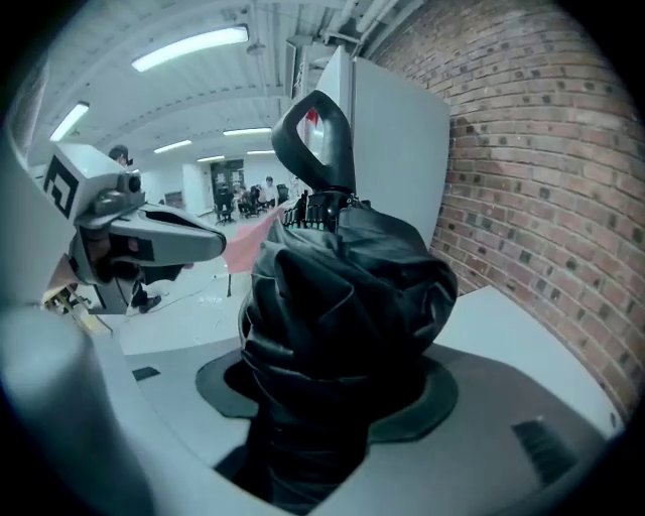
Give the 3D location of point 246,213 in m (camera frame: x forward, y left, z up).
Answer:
(4.669, 2.631, 1.478)

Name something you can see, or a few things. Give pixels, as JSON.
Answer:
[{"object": "umbrella", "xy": [342, 301]}]

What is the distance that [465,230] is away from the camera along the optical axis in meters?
0.538

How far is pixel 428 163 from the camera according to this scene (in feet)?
1.629

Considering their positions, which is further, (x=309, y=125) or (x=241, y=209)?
(x=241, y=209)

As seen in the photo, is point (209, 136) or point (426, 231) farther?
point (209, 136)

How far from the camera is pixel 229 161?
3.733 m

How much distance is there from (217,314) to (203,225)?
1.457 meters

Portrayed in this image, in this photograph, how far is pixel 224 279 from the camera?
167.8cm

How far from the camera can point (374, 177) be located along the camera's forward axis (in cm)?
47.5

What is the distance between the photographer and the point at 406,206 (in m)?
0.557

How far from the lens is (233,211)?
169.94 inches

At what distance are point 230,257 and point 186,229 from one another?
1.370m

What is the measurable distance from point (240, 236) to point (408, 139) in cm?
130.8

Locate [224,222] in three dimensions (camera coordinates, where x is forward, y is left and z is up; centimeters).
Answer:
(412.6, 309.7, 107.6)

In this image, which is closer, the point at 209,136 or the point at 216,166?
the point at 209,136

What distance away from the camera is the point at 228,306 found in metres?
1.281

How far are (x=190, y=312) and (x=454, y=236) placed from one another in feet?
6.887
